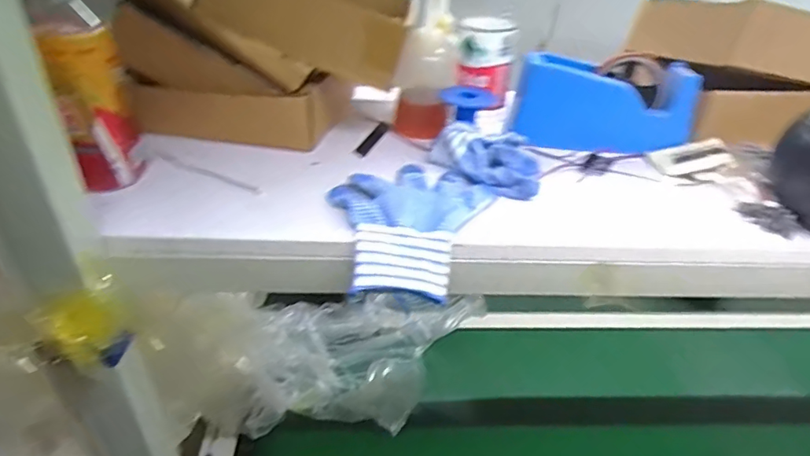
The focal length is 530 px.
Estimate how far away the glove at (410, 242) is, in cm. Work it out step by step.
Edge pixels: (326, 196), (496, 196)
True size ≈ 15.3 cm
Apparent size = 496 - 326 = 170 px
Depth = focal length · true size / apparent size = 530 · 15.3 / 170 = 47.7 cm
